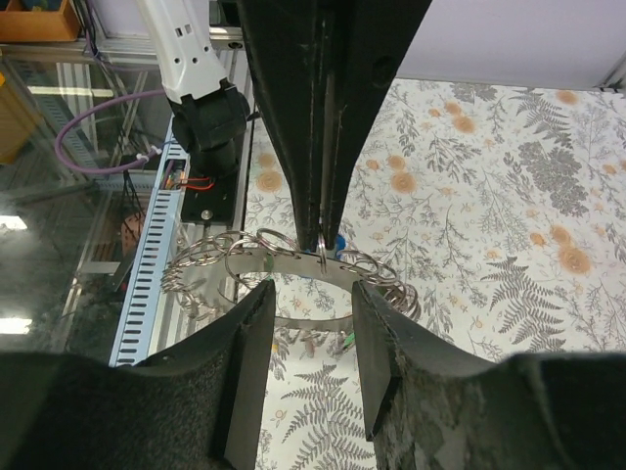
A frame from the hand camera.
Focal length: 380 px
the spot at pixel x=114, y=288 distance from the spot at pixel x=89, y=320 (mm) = 46
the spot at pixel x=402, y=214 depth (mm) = 554
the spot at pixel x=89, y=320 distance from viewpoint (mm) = 446
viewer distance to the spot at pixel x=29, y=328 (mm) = 436
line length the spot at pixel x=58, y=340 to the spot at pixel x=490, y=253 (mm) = 555
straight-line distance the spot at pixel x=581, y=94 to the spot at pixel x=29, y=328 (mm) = 964
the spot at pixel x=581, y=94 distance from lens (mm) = 725
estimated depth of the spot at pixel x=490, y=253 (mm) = 533
